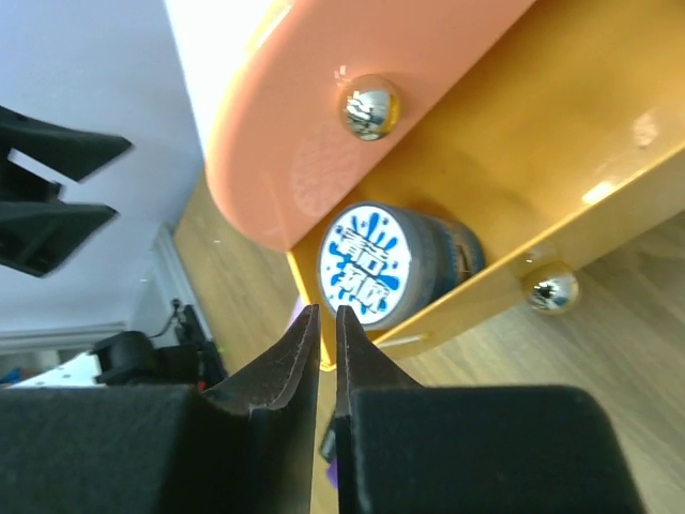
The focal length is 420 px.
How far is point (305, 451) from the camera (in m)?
0.09
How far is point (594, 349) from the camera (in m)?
0.28
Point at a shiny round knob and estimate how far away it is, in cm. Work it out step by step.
Position in the image: (369, 102)
Opposite edges: (370, 75), (370, 140)
Span in pixels = 140 - 75 = 65 px
Real span: about 2.3 cm
Depth = focal length * real span / span in pixels = 420 * 2.3 / 65 = 14.9 cm
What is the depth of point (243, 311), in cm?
59.5
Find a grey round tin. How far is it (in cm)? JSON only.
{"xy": [389, 259], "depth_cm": 21.1}
